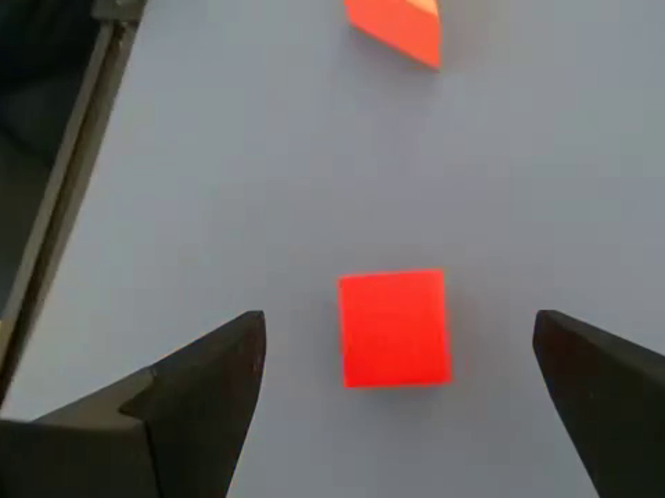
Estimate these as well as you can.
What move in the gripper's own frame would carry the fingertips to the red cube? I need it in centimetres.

Left 0.1 centimeters, down 0.9 centimeters, forward 1.4 centimeters.

